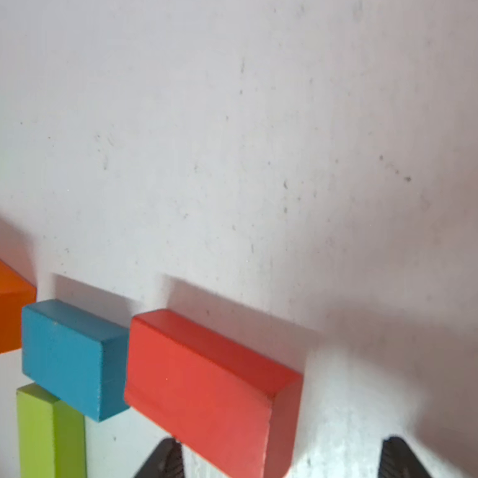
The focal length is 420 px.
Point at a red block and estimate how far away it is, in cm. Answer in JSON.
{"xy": [220, 395], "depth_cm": 11.7}
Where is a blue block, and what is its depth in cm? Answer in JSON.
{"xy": [75, 346], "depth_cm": 15.9}
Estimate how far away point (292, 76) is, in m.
0.118
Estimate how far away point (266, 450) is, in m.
0.109
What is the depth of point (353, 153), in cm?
10.9
